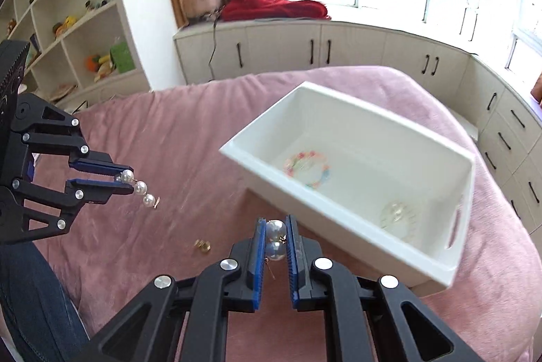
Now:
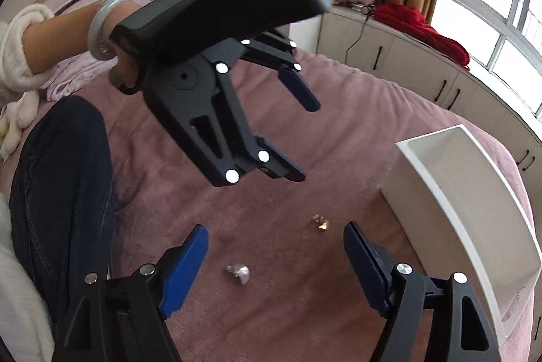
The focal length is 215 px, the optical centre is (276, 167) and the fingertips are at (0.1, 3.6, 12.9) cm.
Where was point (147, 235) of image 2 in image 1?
[101, 315]
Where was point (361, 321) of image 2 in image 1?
[274, 314]
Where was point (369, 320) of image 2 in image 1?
[281, 311]
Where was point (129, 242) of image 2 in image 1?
[95, 326]
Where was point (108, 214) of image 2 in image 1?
[71, 313]
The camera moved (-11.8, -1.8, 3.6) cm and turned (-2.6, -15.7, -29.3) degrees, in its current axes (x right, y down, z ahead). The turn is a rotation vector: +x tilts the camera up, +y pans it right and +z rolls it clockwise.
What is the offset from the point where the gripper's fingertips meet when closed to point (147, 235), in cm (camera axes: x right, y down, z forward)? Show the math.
Same point in image 1: (101, 315)
Lens distortion: too large to triangulate
Depth by eye ~ 23.4 cm
Right of the camera ~ -17.0 cm
Down from the camera ~ 8.9 cm
Offset = (right, down, depth) - fingertips = (-17.0, 8.9, 23.4) - (0.1, 3.6, 12.9) = (-17.1, 5.3, 10.5) cm
Between the fingers? no
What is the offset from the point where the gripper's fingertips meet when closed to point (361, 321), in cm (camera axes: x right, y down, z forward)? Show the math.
Same point in image 1: (274, 314)
Lens distortion: too large to triangulate
Depth by eye ~ 17.8 cm
Right of the camera ~ 9.4 cm
Down from the camera ~ 17.0 cm
Offset = (right, down, depth) - fingertips = (9.4, 17.0, 17.8) - (0.1, 3.6, 12.9) = (9.3, 13.4, 4.9) cm
Between the fingers? no
